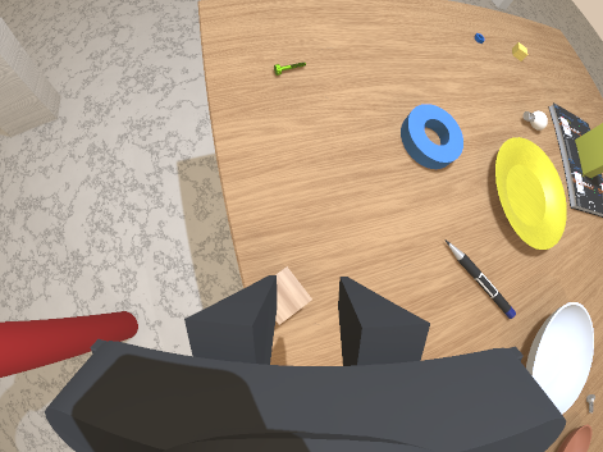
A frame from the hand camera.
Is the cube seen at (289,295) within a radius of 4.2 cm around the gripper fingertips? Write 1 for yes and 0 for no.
0
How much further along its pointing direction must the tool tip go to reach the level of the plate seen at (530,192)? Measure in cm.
About 19.1 cm along the axis.
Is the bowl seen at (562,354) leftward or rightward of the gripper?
Right, as far as I can tell.
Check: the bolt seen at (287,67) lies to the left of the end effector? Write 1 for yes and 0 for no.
1
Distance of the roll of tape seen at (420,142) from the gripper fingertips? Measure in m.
I'd put it at 0.214 m.
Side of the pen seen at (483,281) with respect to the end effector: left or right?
That's right.
